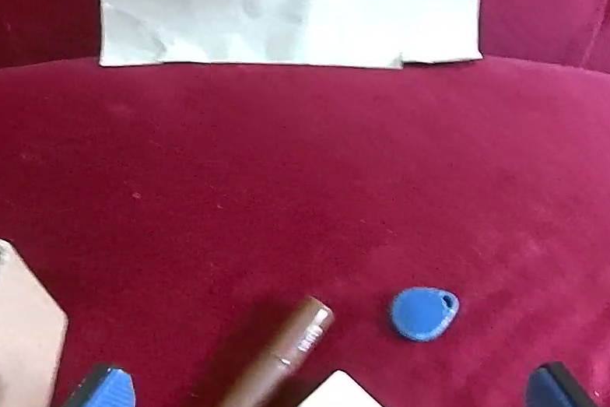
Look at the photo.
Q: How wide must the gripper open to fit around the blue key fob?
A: The blue key fob is approximately 33 mm in width.
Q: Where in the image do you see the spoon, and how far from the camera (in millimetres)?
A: This photo doesn't show any spoon.
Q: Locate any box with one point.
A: (15, 335)
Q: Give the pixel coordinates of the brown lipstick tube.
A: (274, 370)
